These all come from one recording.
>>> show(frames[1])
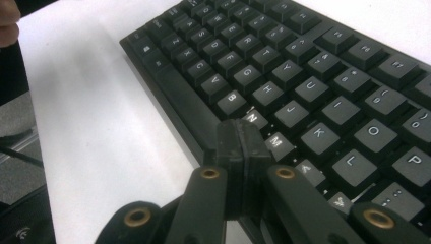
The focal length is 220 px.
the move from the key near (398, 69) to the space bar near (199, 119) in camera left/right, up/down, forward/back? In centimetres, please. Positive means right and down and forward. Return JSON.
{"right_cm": -10.5, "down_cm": 2.6, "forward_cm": 1.8}
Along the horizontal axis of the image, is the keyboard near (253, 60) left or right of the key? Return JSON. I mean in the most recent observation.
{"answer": "left"}
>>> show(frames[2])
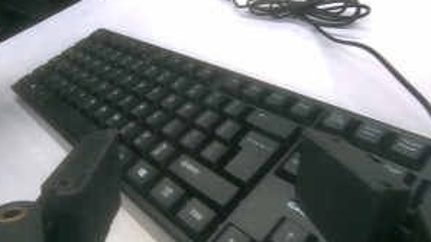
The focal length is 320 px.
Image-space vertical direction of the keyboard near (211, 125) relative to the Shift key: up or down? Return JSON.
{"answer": "up"}
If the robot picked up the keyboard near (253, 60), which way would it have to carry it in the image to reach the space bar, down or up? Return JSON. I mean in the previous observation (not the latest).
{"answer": "down"}
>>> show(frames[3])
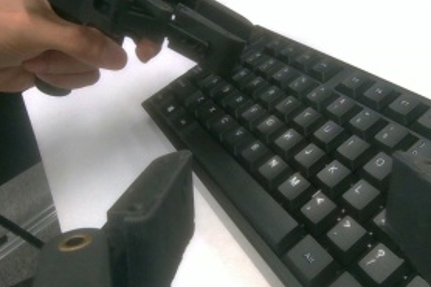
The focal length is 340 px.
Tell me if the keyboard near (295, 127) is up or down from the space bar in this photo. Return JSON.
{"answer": "up"}
